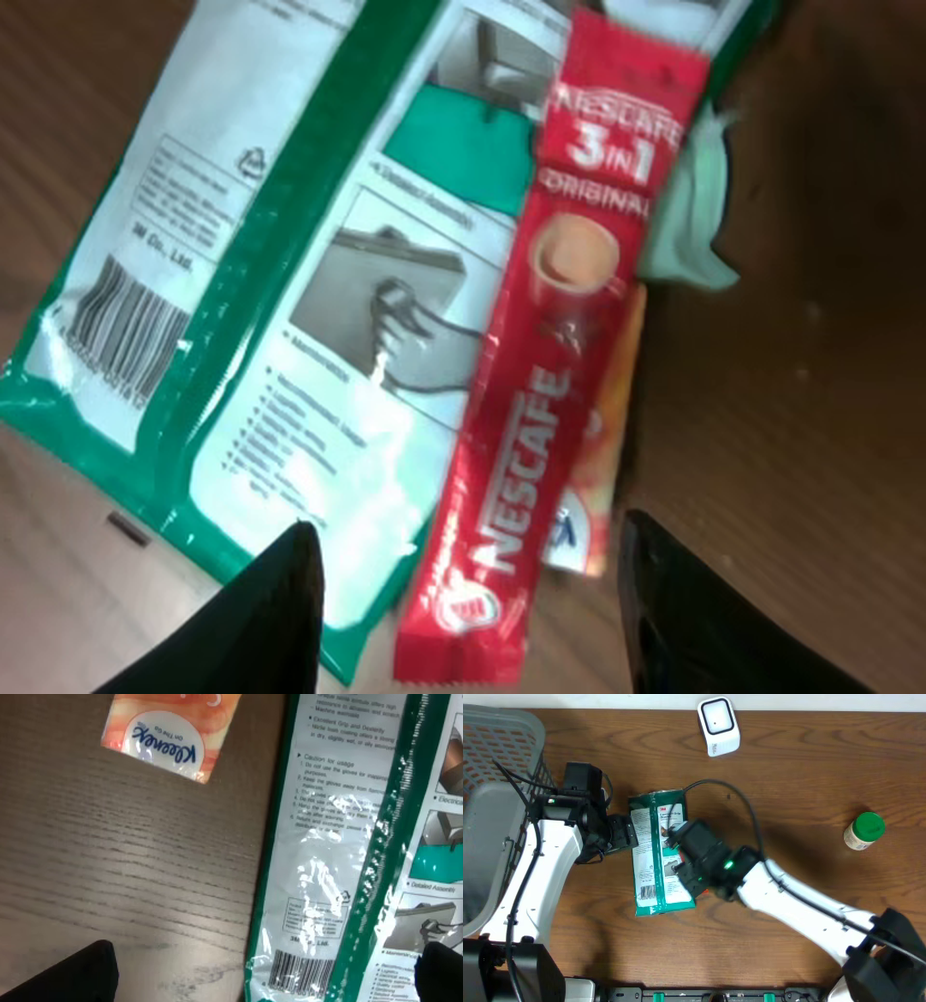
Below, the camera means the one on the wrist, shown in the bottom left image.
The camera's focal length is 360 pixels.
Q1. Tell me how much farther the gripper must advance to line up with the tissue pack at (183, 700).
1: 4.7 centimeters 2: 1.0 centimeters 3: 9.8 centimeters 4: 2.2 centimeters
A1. 3

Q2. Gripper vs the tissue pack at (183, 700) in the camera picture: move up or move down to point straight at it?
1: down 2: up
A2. 2

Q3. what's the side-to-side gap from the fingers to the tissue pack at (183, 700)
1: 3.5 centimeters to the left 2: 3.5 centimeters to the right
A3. 1

